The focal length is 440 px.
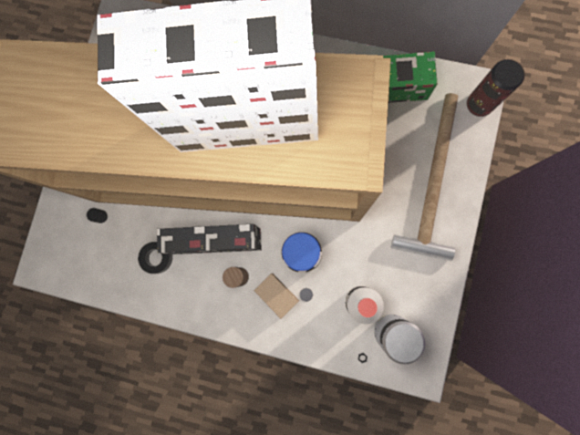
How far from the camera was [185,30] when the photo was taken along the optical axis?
0.339 m

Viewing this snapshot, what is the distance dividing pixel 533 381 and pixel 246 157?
930 millimetres

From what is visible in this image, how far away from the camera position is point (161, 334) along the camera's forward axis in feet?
5.530

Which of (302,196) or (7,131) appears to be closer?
(7,131)

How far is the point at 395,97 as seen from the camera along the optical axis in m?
0.829

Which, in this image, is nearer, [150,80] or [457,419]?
[150,80]

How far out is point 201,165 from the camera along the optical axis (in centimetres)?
53.6

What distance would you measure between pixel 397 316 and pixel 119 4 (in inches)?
33.18

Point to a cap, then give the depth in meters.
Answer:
[97, 215], 0.842 meters

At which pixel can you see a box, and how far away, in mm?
(214, 71), 334 mm

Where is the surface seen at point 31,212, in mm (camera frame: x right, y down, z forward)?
(-1051, -22, 1784)

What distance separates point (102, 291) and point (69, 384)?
108.5 cm

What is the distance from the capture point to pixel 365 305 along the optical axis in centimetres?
69.7

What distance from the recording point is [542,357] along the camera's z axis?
3.362 ft

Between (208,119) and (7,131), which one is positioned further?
(7,131)

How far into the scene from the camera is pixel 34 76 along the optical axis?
0.567 metres

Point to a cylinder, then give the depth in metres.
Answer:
(235, 277), 0.774 metres

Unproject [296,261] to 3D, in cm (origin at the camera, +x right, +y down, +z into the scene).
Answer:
(1.1, 7.1, 71.3)

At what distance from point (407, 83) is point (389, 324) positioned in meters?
0.421

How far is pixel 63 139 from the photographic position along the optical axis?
55.3 centimetres
